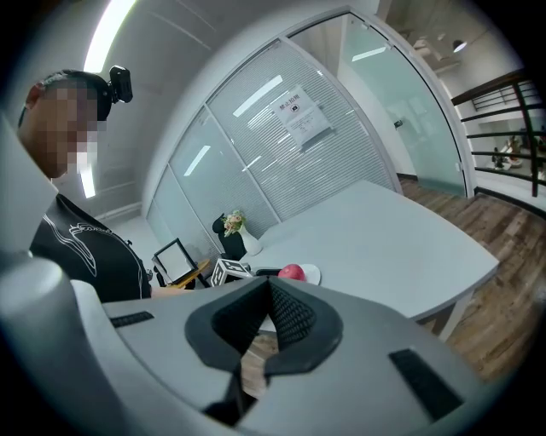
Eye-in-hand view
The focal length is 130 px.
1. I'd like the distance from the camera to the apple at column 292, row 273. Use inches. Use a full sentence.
Along the camera's viewing axis, the apple at column 292, row 273 is 12.7 in out.
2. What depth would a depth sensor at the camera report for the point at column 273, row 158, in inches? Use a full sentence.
The range from the camera to the point at column 273, row 158 is 44.7 in.
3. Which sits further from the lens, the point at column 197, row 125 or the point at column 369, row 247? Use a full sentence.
Comparing the point at column 197, row 125 and the point at column 369, row 247, the more distant object is the point at column 197, row 125.
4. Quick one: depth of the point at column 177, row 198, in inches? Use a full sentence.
Measured from the camera, the point at column 177, row 198 is 73.5 in away.
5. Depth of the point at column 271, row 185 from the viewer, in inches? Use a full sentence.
Looking through the camera, the point at column 271, row 185 is about 48.4 in away.
